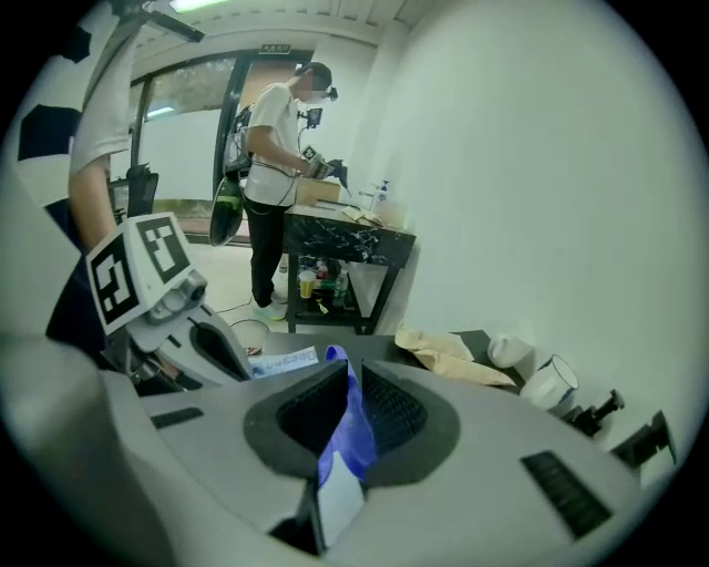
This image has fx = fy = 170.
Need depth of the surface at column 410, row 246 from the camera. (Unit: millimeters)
roughly 641 mm

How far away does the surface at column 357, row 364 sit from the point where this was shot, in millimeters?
roughly 214 mm

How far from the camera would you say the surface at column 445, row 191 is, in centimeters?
roughly 49.2 cm

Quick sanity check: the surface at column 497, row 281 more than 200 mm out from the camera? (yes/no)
yes

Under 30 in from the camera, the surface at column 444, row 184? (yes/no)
yes

